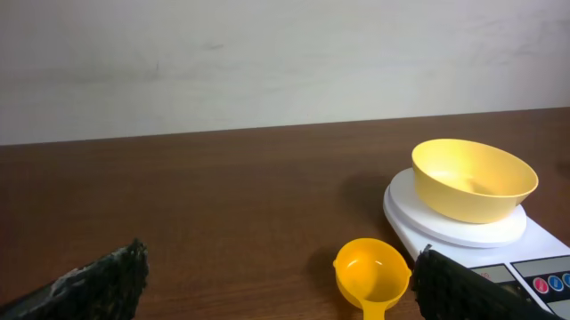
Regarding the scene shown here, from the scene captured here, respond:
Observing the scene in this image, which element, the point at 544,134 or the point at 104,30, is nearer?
the point at 104,30

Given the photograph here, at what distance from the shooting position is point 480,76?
2.076 ft

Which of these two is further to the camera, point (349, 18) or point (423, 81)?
point (423, 81)

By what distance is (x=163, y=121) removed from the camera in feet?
1.942

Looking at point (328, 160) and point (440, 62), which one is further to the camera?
point (440, 62)

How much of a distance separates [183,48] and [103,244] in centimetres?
36.4

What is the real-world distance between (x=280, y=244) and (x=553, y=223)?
0.336 meters

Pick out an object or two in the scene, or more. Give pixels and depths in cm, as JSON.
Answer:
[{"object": "empty pale-yellow bowl", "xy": [473, 179], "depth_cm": 35.8}, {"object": "small yellow handled scoop", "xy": [372, 270], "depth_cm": 26.2}, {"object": "white scale", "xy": [405, 221], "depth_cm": 32.4}]

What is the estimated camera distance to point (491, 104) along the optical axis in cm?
67.2

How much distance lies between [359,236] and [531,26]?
2.018 feet

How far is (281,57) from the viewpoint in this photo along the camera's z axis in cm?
56.1

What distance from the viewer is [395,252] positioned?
259 mm

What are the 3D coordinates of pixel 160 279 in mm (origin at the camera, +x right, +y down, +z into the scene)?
(-127, 121, 292)

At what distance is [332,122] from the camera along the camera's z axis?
25.33 inches

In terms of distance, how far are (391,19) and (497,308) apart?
59.7 cm

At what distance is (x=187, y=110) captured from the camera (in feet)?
1.929

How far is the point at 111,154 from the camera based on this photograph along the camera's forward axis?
531mm

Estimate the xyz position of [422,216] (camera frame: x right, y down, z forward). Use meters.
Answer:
(0.149, 0.061, 0.313)
